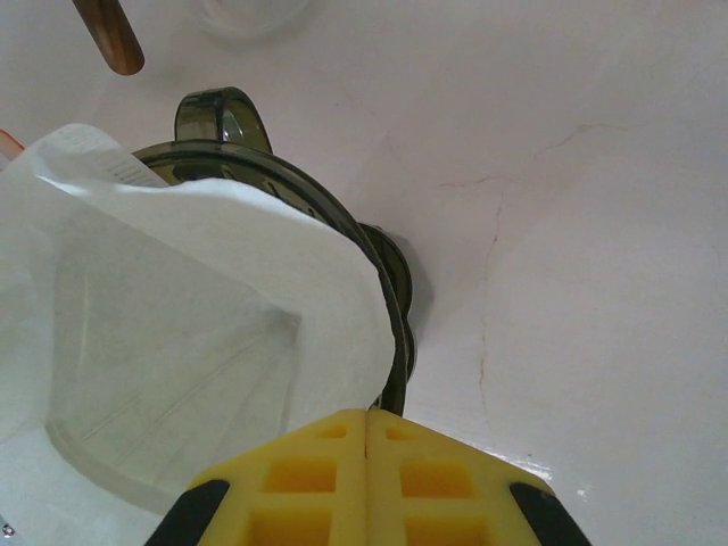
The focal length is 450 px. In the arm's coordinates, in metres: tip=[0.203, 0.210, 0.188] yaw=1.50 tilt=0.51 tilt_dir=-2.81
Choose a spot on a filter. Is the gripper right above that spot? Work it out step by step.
Filter: pixel (172, 320)
Spot straight below the gripper: (429, 328)
Offset right in the picture ≈ -0.064 m
Offset up in the picture ≈ 0.020 m
Picture right, in the arm's axes = (cos(yaw), sin(yaw)) = (cos(1.50), sin(1.50)) = (0.071, 0.997)
Picture up, in the arm's axes = (-sin(yaw), cos(yaw)) = (-0.997, 0.071)
Move = offset right × picture right + offset up × picture up = -0.064 × (0.071, 0.997) + 0.020 × (-0.997, 0.071) = (-0.024, -0.062) m
New position = tip + move = (0.203, 0.210) + (-0.024, -0.062) = (0.179, 0.148) m
Length of the move = √((-0.024)² + (-0.062)²) = 0.066 m
Lined up (within 0.02 m)? 0.066 ≥ 0.02, so no
